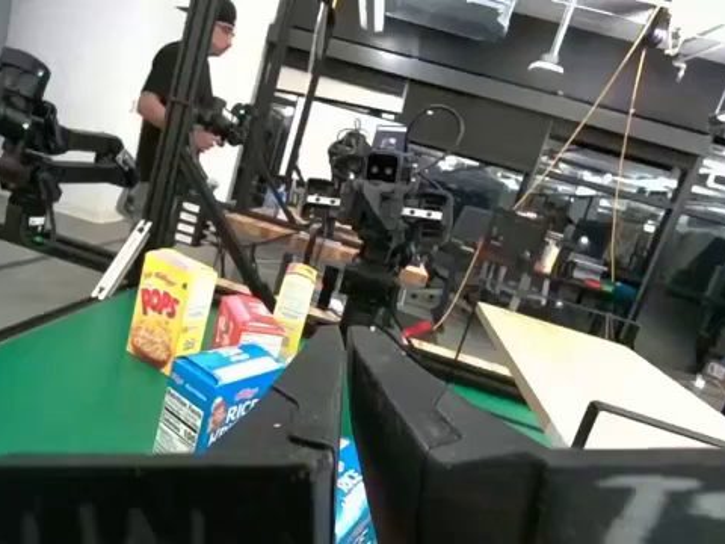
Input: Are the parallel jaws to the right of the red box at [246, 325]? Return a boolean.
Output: True
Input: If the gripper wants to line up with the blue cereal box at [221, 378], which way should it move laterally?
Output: Left.
